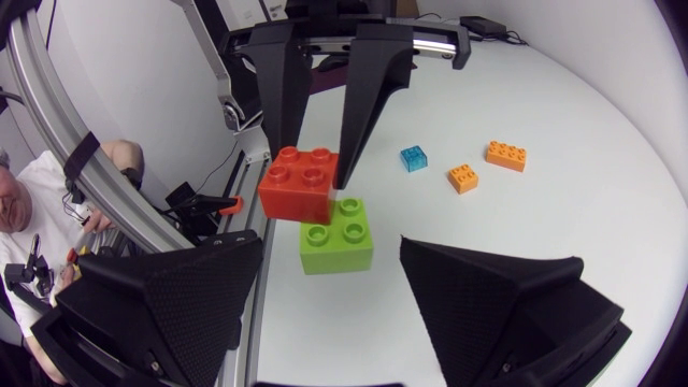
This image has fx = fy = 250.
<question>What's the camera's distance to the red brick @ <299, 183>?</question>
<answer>Looks like 10.8 centimetres.</answer>
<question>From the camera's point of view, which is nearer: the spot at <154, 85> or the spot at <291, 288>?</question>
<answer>The spot at <291, 288>, by the look of it.</answer>
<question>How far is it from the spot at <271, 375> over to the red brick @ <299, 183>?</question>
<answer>Looks like 24.0 centimetres.</answer>
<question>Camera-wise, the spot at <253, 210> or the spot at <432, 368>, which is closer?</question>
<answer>Pretty sure it's the spot at <432, 368>.</answer>
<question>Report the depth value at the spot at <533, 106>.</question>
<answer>Close to 37.3 centimetres.</answer>
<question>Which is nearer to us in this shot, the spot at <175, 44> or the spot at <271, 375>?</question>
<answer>The nearer one is the spot at <271, 375>.</answer>
